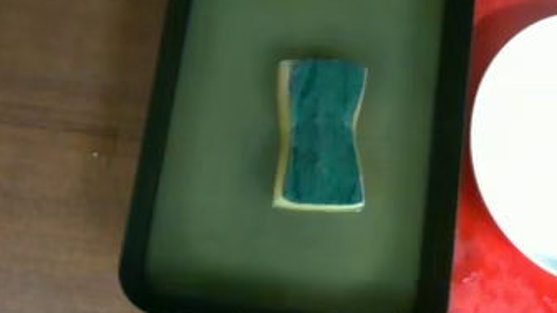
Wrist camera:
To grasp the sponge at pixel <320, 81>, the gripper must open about 4.5cm.
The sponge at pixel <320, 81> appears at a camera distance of 33.0cm.
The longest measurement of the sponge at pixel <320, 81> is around 9.1cm.
